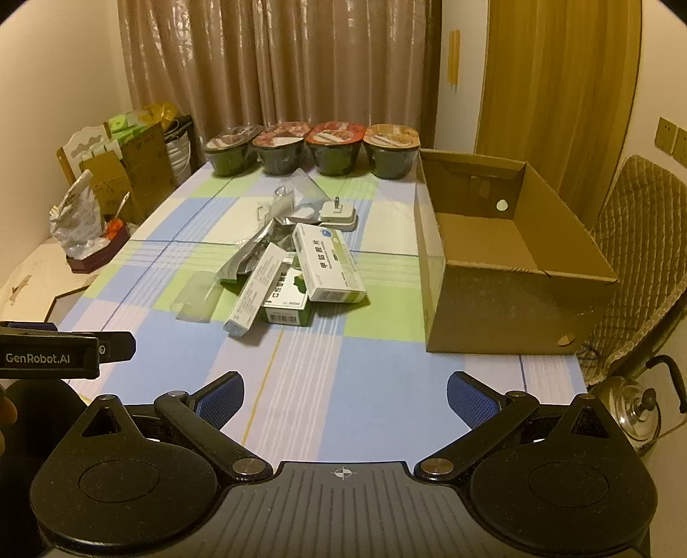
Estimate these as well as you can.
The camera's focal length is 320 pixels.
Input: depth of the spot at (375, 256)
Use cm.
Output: 46.5 centimeters
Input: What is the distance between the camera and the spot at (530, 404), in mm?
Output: 73 millimeters
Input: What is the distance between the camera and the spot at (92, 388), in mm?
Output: 298 millimeters
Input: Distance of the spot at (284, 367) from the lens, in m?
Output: 0.340 meters
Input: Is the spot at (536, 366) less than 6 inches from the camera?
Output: no
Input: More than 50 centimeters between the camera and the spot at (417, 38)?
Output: yes
